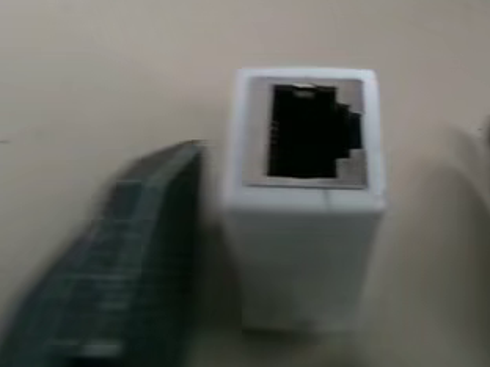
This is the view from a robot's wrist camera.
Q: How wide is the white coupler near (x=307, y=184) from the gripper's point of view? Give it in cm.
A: 1.8cm
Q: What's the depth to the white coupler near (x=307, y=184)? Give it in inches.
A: 2.9in
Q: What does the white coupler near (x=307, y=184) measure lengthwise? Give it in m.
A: 0.038m
